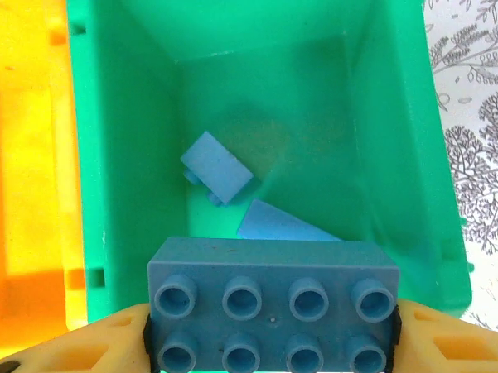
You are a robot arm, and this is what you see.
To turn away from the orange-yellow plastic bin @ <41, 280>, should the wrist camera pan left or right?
Right.

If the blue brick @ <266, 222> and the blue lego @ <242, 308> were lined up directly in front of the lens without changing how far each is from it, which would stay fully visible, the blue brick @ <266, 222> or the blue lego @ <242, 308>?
The blue lego.

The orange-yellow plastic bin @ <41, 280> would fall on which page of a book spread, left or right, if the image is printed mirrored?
Right.

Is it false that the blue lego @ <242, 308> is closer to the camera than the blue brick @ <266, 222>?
No.

